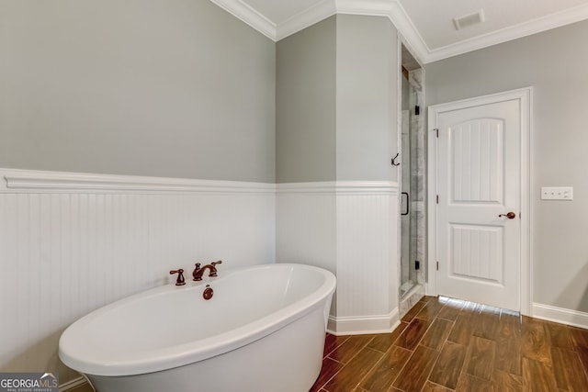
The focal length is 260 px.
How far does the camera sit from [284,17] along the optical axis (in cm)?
235

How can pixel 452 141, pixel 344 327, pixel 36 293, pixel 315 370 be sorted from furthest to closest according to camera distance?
pixel 452 141, pixel 344 327, pixel 315 370, pixel 36 293

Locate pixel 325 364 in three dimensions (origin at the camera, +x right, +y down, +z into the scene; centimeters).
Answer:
(21, 110, 172)

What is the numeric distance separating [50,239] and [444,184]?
321cm

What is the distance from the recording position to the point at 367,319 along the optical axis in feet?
6.93

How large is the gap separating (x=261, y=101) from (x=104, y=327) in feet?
6.54

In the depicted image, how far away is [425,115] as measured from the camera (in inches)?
114

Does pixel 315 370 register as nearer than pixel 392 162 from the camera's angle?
Yes

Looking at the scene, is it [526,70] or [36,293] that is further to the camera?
[526,70]

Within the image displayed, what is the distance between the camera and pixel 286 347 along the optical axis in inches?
49.7

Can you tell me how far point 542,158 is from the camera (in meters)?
2.32

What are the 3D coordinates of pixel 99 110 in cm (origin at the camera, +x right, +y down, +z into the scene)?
(-108, -47, 146)

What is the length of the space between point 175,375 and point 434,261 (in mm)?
2761

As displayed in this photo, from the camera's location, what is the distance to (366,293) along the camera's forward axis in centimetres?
213

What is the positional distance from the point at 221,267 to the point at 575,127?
10.3ft

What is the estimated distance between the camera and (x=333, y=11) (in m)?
2.14

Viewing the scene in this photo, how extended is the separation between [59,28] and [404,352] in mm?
2795

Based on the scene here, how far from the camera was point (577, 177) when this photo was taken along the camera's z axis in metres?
2.19

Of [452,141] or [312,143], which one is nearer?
[312,143]

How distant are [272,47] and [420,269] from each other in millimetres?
2762

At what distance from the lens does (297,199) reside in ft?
7.85

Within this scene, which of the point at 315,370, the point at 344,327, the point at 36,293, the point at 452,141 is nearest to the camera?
the point at 36,293

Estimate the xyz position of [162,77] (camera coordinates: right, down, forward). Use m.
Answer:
(-0.86, -0.78, 1.73)
